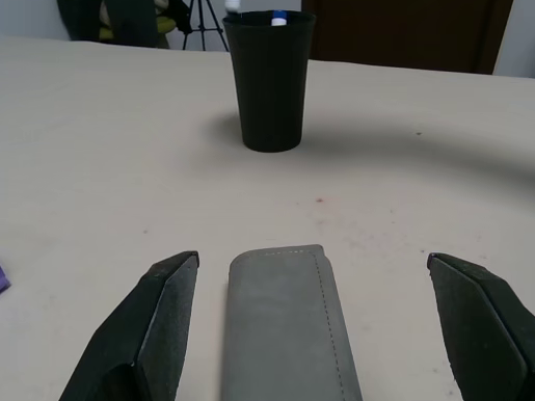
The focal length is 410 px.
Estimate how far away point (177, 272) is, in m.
0.106
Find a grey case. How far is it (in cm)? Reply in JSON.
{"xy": [289, 367], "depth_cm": 17.2}
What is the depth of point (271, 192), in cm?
33.8
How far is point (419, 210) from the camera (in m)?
0.311
